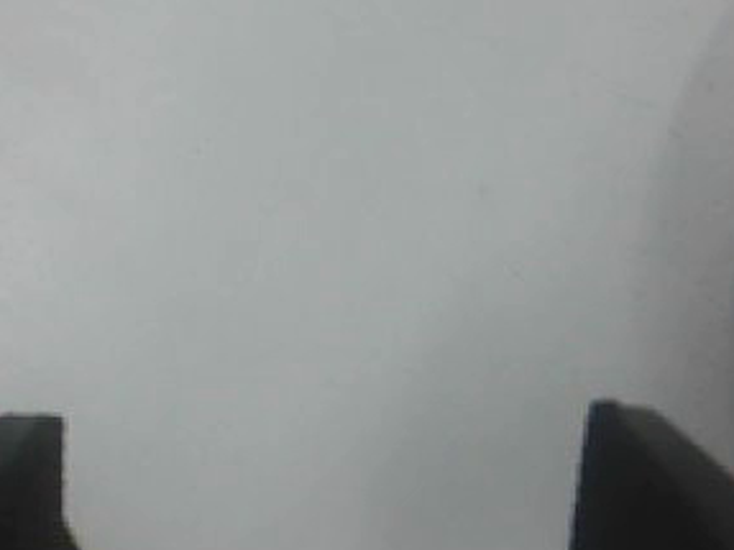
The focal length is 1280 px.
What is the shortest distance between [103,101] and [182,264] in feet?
0.132

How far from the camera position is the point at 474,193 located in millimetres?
280

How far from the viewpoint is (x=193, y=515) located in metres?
0.277

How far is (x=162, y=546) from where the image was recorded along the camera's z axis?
277mm

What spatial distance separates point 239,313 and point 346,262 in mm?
26

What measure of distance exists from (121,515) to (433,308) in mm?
80

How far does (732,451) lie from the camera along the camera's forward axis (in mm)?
281

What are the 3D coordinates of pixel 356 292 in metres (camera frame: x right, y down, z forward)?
(-0.002, 0.004, 0.279)

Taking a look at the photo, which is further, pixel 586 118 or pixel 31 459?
pixel 586 118

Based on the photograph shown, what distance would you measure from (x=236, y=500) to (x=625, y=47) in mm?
130

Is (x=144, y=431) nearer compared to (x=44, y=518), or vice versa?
(x=44, y=518)

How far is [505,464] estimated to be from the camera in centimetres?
27.9

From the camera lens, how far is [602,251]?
0.922 feet

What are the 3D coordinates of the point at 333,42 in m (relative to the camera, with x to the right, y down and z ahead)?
(-0.007, -0.052, 0.279)

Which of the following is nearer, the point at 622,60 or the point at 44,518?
the point at 44,518

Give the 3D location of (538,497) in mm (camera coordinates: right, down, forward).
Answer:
(36, 47, 279)

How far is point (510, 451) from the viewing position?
0.279 m

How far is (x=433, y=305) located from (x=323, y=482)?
44mm

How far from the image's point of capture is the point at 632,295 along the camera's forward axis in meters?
0.281

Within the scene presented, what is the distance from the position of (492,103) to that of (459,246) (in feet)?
0.107

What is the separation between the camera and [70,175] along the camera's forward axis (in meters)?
0.277
